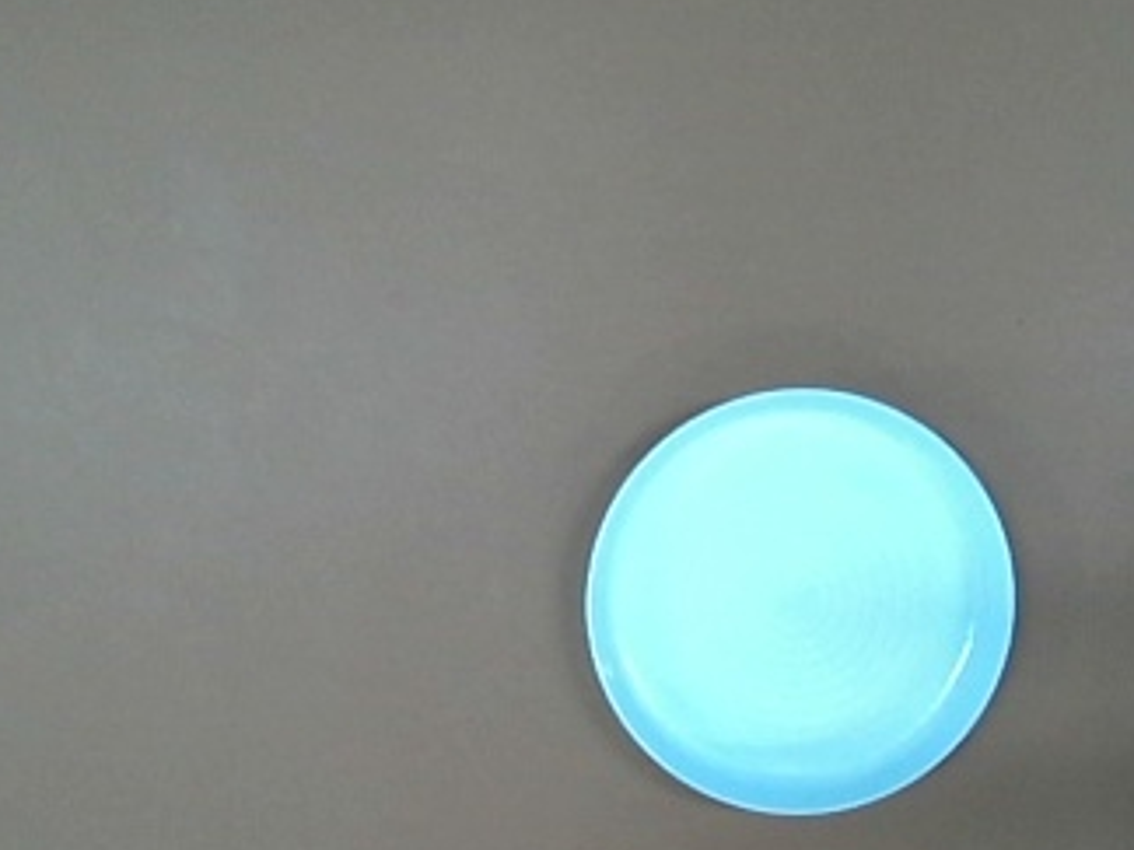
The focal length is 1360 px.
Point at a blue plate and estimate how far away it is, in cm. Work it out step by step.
Location: (799, 578)
Edges: (589, 601), (1013, 601)
Apparent size = 1013 - 589 = 424 px
Physical size ≈ 18.5 cm
Distance from the camera = focal length × physical size / apparent size = 1360 × 18.5 / 424 = 59.3 cm
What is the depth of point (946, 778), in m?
0.619
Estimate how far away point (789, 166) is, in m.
0.588
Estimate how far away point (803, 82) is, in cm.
58.4
